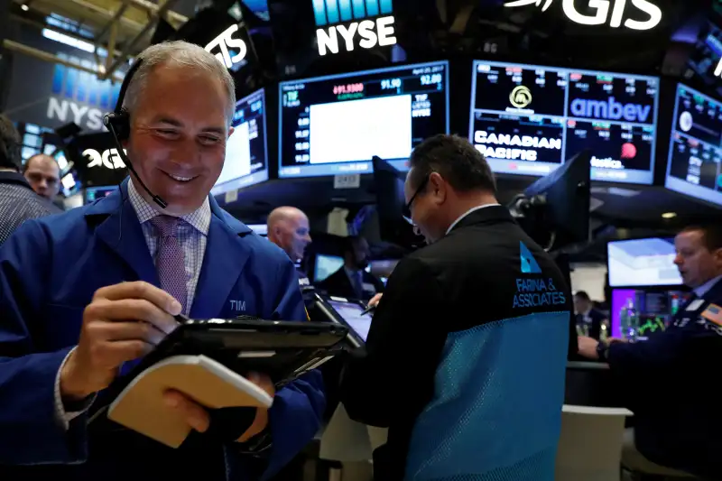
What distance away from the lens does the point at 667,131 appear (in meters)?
3.66

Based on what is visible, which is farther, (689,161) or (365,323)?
(689,161)

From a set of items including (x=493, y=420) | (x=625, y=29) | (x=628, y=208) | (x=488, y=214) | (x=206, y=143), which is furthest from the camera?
(x=628, y=208)

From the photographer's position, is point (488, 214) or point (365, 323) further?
point (365, 323)

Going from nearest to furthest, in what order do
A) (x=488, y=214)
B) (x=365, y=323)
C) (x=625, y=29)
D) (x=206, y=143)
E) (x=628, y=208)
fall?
(x=206, y=143) → (x=488, y=214) → (x=365, y=323) → (x=625, y=29) → (x=628, y=208)

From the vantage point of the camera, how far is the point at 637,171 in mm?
3664

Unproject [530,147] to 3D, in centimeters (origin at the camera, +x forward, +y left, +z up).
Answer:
(354, -112, 62)

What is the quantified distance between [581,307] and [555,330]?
6354mm

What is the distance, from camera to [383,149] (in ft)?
12.0

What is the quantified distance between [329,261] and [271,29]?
202 cm

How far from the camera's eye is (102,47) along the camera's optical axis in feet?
32.1

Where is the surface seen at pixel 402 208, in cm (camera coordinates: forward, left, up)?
(271, -21, 16)

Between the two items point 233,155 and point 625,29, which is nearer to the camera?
point 625,29

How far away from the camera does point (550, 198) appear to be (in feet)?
8.18

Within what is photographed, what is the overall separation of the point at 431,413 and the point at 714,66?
4031mm

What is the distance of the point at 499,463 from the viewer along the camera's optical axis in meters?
1.60

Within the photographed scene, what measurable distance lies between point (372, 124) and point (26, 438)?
313 centimetres

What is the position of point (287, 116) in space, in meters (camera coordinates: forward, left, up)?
(4.02, 0.56, 0.93)

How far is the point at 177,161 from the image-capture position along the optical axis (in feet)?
3.39

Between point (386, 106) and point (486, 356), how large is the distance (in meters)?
2.40

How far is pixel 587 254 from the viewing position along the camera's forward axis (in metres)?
7.24

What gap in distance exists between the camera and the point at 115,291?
2.30 feet

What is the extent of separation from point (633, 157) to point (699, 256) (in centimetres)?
92
